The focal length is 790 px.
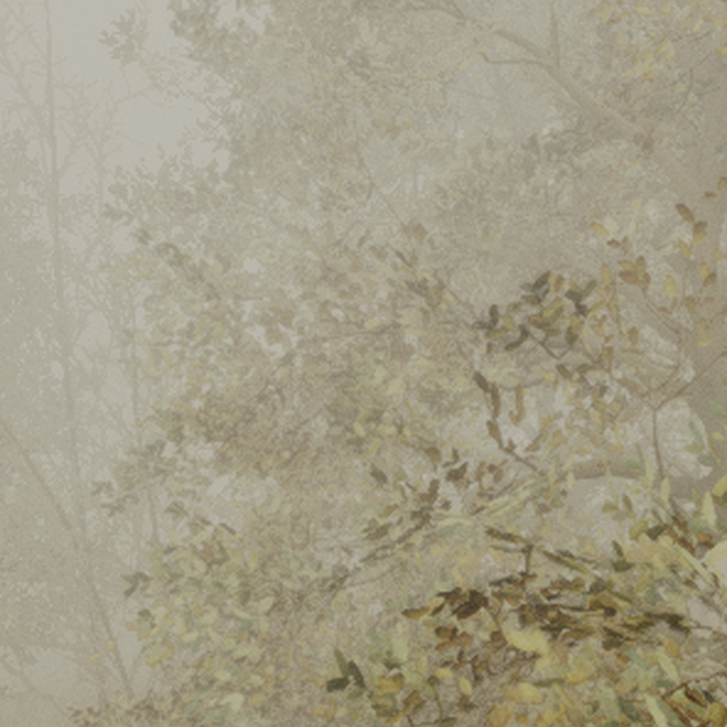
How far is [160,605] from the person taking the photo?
7.26 meters

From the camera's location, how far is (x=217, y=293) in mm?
8056

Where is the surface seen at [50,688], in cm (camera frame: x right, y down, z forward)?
(-617, 649, 1757)

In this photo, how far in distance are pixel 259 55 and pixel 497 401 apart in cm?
825

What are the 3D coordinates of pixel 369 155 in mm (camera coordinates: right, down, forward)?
(179, -3685, 13596)

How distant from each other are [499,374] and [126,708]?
6353mm

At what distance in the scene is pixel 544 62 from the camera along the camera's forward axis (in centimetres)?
789

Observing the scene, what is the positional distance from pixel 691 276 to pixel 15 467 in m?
10.7

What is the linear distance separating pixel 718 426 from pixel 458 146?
15.2 ft

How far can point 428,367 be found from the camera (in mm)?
6764

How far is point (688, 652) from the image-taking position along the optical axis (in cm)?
429

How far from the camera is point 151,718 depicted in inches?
398

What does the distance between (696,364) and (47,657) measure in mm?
21428

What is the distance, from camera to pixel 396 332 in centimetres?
800

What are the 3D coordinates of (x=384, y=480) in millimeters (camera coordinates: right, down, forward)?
(215, 911, 6487)

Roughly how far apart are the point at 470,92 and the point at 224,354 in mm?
6582

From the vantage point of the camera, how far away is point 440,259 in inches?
425

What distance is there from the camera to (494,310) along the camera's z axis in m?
4.58
